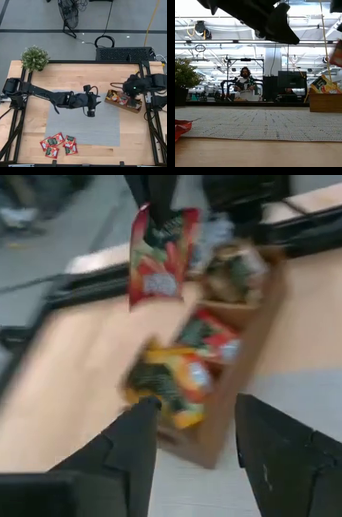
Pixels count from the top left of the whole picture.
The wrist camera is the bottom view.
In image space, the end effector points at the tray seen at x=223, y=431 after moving down.
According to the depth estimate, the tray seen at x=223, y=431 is 10.9 inches from the camera.
